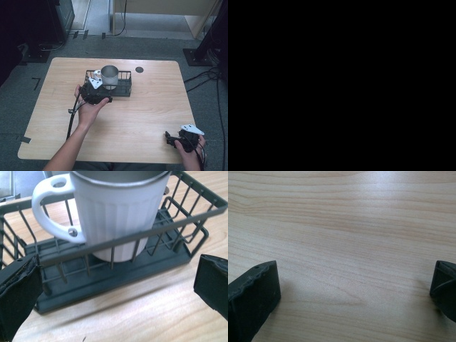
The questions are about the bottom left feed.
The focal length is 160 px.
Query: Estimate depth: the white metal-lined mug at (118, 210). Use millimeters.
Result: Close to 123 mm.
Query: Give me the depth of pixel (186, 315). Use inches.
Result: Approximately 8.0 in.
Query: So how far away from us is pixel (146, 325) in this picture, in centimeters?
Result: Around 19.2 cm.
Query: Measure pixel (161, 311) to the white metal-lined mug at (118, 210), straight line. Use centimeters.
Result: Just about 14.5 cm.
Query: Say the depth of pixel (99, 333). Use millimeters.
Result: Its depth is about 184 mm.
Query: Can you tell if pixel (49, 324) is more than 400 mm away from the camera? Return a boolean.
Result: False
